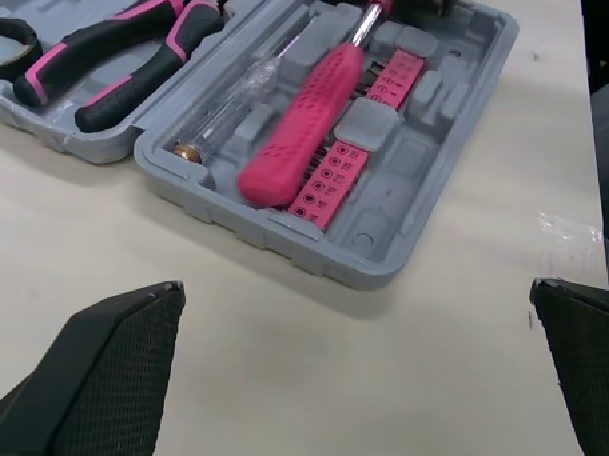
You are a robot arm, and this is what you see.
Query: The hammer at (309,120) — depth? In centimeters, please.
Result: 22.9 centimeters.
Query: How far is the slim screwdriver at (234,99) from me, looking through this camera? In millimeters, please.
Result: 242 millimeters.
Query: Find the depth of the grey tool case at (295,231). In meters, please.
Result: 0.192 meters.
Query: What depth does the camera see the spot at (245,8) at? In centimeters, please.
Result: 28.1 centimeters.
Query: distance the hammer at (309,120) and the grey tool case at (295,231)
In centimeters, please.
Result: 6.0 centimeters.
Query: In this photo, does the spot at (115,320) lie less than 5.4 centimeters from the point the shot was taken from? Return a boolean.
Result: False
